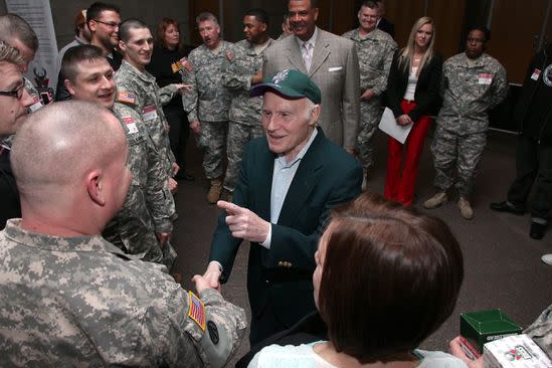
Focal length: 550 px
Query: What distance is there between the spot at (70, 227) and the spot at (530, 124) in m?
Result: 3.27 m
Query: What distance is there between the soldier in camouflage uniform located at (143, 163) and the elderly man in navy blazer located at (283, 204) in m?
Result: 0.79 m
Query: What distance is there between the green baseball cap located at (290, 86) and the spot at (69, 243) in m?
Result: 0.99 m
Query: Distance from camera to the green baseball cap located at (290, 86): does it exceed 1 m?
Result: yes
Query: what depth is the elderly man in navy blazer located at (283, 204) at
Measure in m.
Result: 1.89 m
